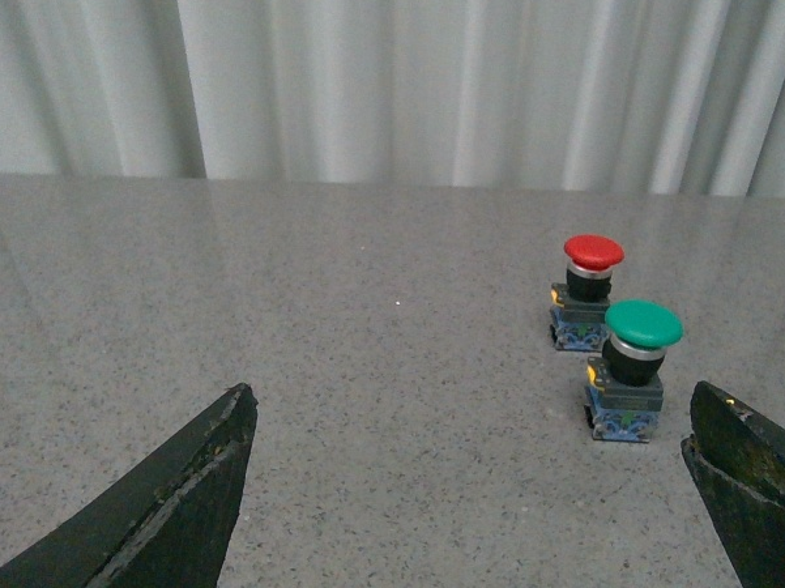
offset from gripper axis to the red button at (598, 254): 11 centimeters right and 8 centimeters down
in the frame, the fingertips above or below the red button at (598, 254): below
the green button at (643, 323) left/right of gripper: right
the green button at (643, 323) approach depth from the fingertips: 14 centimeters
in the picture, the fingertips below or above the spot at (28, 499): above
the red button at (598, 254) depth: 34 centimeters
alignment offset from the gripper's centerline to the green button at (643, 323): 10 centimeters right and 8 centimeters down
